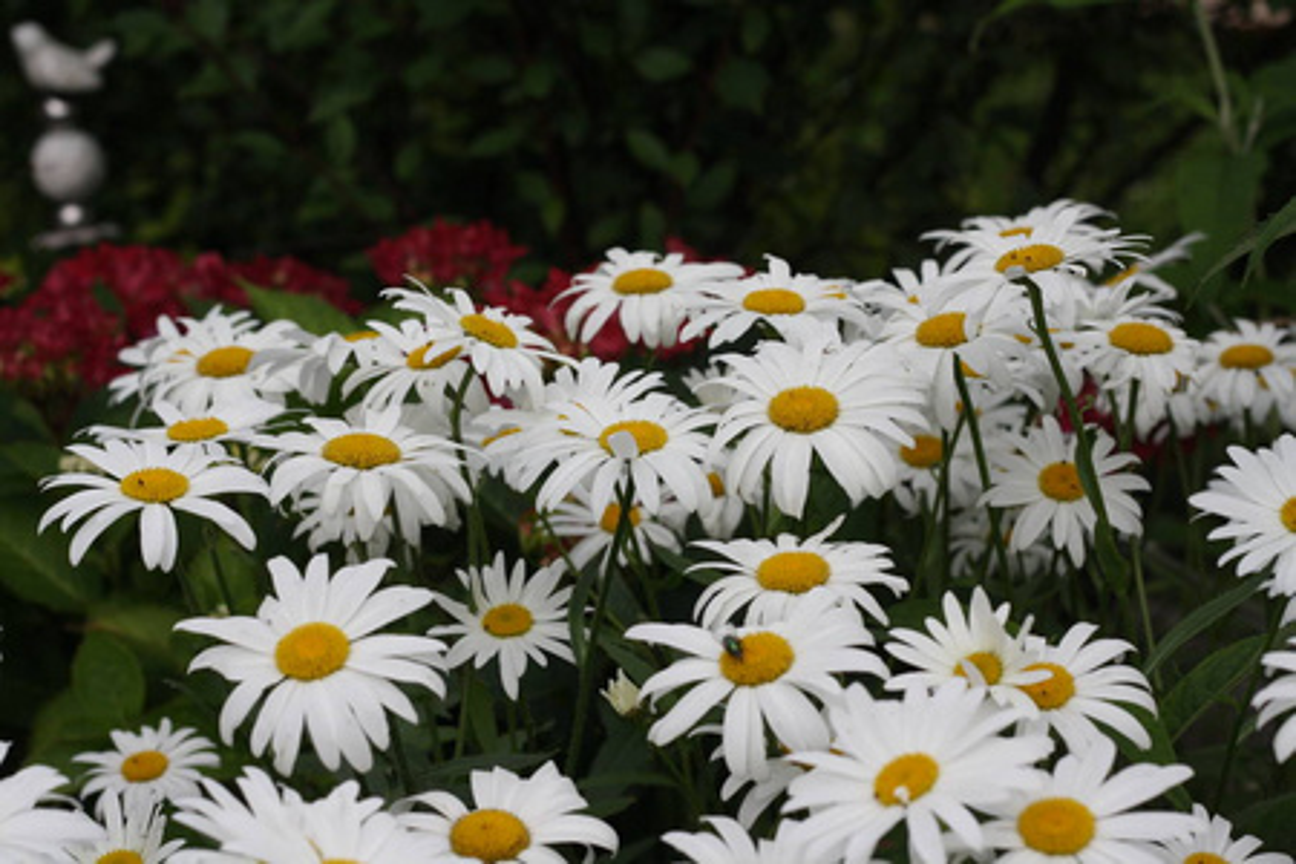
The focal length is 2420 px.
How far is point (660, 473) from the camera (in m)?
0.882
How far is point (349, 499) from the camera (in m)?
0.892
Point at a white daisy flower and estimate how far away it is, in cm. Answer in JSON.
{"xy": [321, 663], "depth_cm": 81.7}
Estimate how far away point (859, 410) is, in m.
0.895
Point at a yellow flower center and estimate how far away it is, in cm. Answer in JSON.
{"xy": [758, 660], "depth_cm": 81.3}
